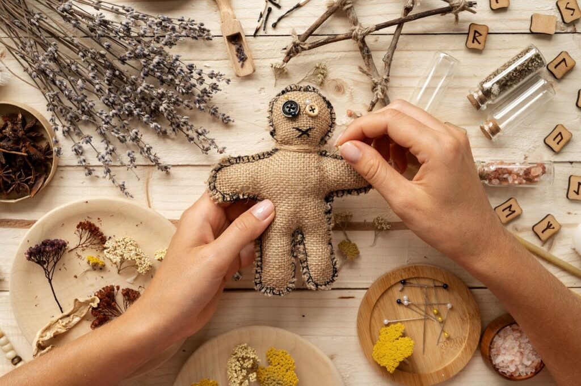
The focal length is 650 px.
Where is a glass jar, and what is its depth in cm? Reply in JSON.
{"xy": [507, 77], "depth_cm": 52.7}
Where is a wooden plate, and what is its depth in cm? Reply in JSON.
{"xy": [76, 266], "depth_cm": 53.7}
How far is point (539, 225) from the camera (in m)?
0.545
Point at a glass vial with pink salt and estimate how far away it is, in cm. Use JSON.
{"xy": [516, 173], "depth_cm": 53.1}
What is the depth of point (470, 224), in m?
0.479
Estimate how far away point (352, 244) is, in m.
0.541
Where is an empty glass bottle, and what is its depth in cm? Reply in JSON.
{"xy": [517, 106], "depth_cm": 54.1}
